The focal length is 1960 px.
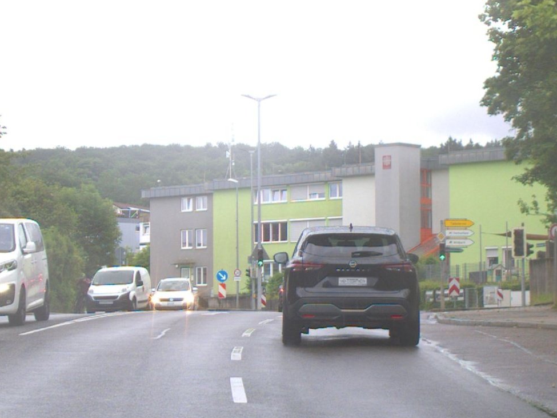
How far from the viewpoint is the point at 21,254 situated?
33.5 m

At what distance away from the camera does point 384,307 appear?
25261 millimetres

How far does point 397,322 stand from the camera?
2528 cm

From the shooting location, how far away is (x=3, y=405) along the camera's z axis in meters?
15.8

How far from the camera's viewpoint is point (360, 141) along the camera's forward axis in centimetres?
2527

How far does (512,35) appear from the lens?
150 feet

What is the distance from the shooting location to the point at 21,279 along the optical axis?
3311cm

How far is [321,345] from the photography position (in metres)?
25.3

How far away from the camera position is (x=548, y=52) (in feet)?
134
